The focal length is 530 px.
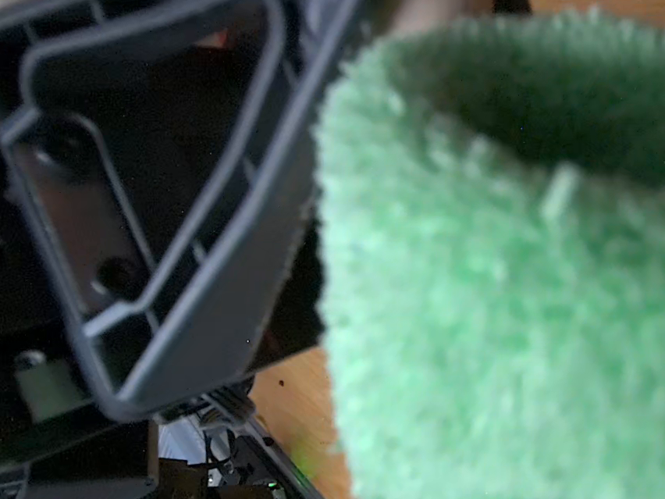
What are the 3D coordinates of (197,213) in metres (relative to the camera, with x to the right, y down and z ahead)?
(-0.018, -0.005, 0.090)

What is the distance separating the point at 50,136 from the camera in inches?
4.10

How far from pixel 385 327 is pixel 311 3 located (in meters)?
0.042

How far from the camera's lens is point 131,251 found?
0.339ft

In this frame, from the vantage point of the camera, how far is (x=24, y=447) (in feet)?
0.378

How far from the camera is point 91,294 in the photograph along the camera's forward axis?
0.332ft

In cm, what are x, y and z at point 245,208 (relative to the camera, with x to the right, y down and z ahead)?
(-1.1, -0.5, 8.2)

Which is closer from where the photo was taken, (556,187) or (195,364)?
(556,187)

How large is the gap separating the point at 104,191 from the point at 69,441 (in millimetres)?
47

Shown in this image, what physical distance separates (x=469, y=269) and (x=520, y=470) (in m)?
0.018

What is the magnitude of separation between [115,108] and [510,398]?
8.5 centimetres

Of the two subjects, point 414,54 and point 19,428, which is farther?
point 19,428

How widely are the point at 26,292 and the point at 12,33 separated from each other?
0.038 metres

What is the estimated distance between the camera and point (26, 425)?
11.5 cm

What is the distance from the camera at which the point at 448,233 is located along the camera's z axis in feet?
0.151

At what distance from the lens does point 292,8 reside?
7.5 cm

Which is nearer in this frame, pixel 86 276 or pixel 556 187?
pixel 556 187

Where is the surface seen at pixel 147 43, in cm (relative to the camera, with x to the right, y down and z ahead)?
(-2.5, -2.8, 9.4)

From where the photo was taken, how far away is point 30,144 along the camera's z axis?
10.4 cm

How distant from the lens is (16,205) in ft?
0.357
